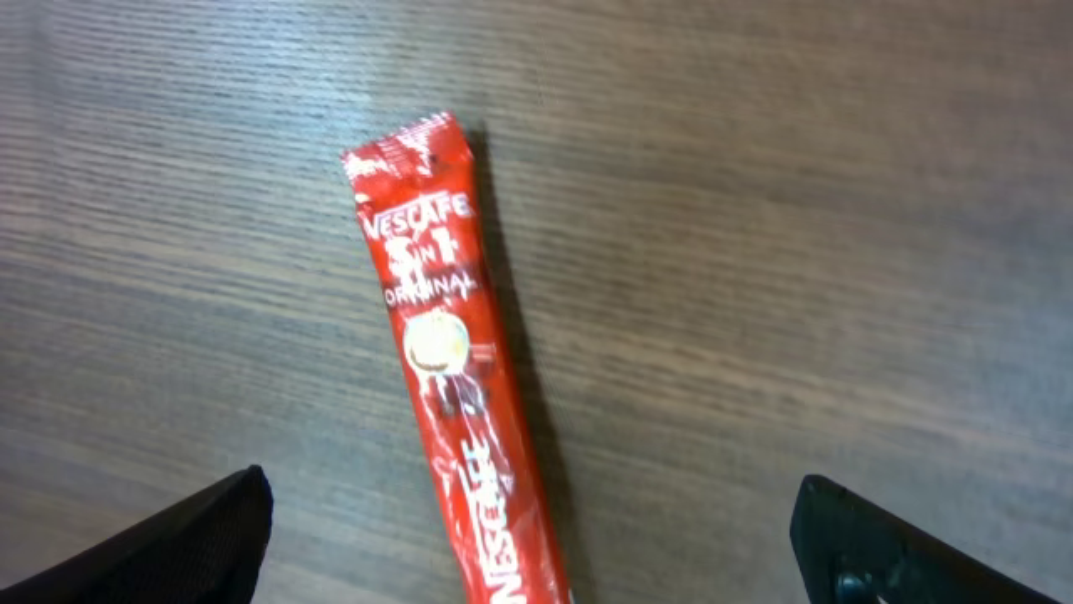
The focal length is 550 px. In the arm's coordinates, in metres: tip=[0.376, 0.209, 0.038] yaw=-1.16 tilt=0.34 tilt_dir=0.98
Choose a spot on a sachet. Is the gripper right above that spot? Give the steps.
Sachet: pixel (456, 386)
Spot straight below the gripper: (567, 406)
Error right in the picture ~ -0.026 m
Error up in the picture ~ 0.007 m
Picture right, in the arm's axes = (cos(yaw), sin(yaw)) = (cos(-1.16), sin(-1.16)) = (0.399, -0.917)
Picture up, in the arm's axes = (-sin(yaw), cos(yaw)) = (0.917, 0.399)
Move = error right * picture right + error up * picture up = -0.026 * (0.399, -0.917) + 0.007 * (0.917, 0.399) = (-0.004, 0.027) m
New position = tip + move = (0.376, 0.209) + (-0.004, 0.027) = (0.372, 0.236) m
Distance to move = sqrt((-0.004)**2 + 0.027**2) = 0.027 m
Lined up (within 0.02 m)? 0.027 >= 0.02, so no
